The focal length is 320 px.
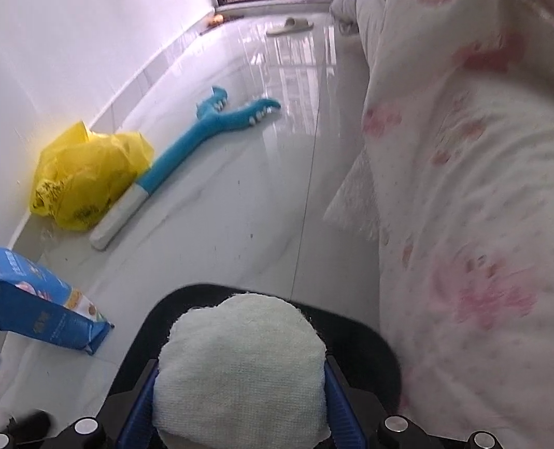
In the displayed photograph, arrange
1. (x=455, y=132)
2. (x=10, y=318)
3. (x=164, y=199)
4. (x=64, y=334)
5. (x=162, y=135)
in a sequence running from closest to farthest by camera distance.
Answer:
(x=455, y=132), (x=10, y=318), (x=64, y=334), (x=164, y=199), (x=162, y=135)

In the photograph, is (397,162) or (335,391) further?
(397,162)

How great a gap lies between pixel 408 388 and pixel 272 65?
120.8 cm

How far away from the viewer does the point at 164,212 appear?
2.365 feet

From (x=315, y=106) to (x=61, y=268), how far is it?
83.6cm

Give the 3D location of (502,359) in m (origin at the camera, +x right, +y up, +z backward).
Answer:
(0.095, -0.049, -0.098)

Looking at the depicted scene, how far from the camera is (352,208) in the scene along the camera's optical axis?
65.5 centimetres

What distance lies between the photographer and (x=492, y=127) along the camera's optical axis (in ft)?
0.50

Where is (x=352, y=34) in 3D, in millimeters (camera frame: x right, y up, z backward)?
(322, 785, -1107)

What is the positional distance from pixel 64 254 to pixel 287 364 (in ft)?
2.66

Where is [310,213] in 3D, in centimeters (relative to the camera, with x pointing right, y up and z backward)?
(7.0, 2.4, -66.2)

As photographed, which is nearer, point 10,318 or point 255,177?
point 10,318

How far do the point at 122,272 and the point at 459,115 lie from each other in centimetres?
66.7

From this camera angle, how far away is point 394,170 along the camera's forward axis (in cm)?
25.5

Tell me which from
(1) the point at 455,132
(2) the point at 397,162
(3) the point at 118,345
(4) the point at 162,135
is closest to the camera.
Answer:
(1) the point at 455,132

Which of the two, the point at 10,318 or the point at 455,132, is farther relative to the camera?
the point at 10,318

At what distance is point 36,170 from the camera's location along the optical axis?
69.1 cm

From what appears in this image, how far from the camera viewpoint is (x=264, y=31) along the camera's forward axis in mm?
1424

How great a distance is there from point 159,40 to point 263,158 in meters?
0.96

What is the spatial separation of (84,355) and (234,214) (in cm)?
43.9

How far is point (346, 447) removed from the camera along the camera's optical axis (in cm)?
7.0

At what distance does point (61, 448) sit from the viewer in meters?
0.05

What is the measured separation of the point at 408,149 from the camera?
243 millimetres
